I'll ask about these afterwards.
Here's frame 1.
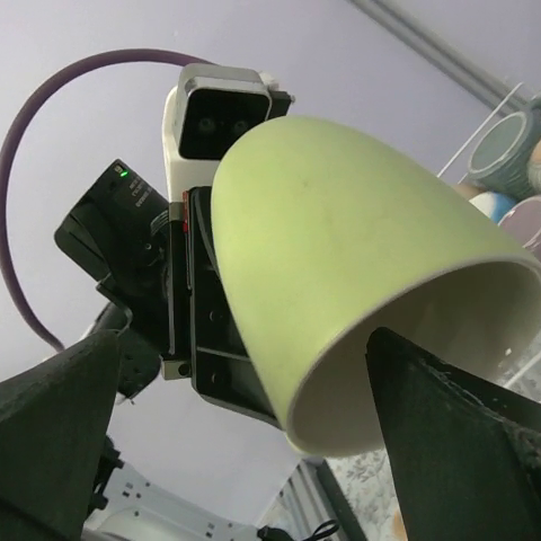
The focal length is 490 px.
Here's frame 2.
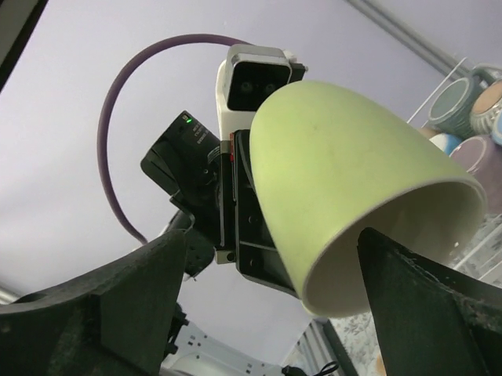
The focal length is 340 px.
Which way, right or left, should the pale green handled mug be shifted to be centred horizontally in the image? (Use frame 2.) Left.
